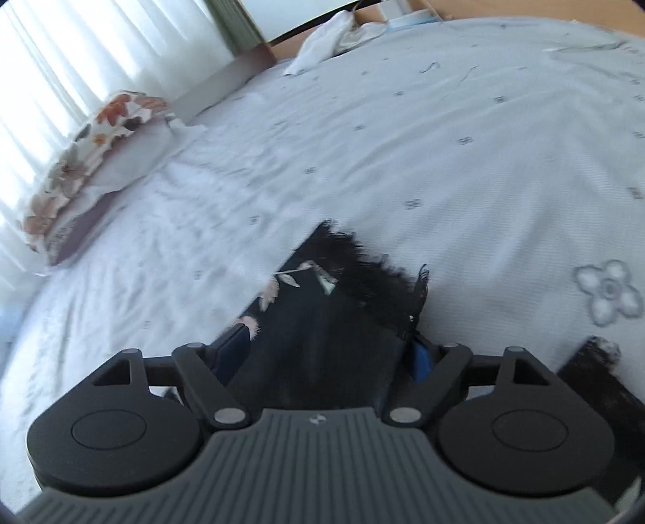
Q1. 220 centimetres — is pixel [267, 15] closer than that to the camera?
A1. Yes

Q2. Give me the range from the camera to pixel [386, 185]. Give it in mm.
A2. Pixel [386, 185] sits about 231 millimetres away.

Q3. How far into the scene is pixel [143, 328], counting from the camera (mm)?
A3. 274 millimetres.

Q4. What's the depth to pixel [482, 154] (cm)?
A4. 19.6 centimetres from the camera.

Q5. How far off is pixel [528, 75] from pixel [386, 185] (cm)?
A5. Roughly 22.7 centimetres.

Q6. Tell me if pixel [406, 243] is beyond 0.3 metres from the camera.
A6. No

